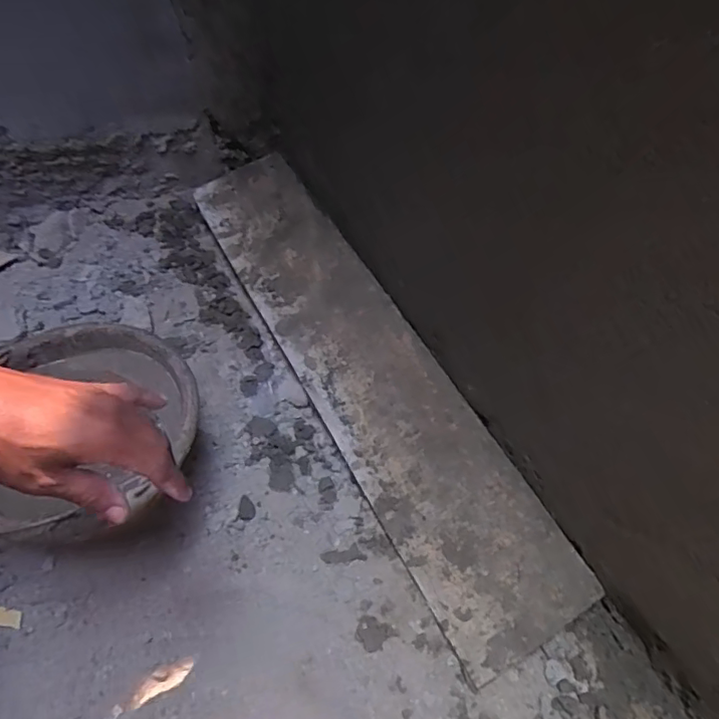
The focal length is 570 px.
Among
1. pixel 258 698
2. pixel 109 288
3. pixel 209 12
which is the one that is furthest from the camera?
pixel 109 288

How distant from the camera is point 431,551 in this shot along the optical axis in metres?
0.66

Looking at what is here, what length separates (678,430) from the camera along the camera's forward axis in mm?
441

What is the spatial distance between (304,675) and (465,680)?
6.72 inches

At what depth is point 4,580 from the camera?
64.1cm

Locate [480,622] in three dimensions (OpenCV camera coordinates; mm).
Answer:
(132, 288, 621)

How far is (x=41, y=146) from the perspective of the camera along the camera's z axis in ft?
2.87

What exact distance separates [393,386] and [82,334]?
1.278 feet

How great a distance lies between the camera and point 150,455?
366 mm

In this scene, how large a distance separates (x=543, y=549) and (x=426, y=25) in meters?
0.66

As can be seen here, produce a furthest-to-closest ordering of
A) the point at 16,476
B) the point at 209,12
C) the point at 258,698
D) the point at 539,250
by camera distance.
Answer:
the point at 209,12, the point at 539,250, the point at 258,698, the point at 16,476

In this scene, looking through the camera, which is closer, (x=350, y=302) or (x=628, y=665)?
(x=628, y=665)

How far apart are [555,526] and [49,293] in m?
0.80

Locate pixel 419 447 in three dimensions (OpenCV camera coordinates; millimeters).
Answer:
(77, 113, 728)

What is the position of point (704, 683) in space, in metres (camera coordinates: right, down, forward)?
(0.323, 0.303, 0.531)

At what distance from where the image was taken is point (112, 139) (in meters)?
0.91

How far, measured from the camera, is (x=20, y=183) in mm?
908

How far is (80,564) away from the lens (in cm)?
65.8

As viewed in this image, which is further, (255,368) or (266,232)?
(266,232)

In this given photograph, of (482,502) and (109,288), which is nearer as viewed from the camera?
(482,502)

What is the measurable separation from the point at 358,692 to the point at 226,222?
2.327 ft

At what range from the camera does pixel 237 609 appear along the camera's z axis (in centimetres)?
63.3

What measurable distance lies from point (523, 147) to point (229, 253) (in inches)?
20.26
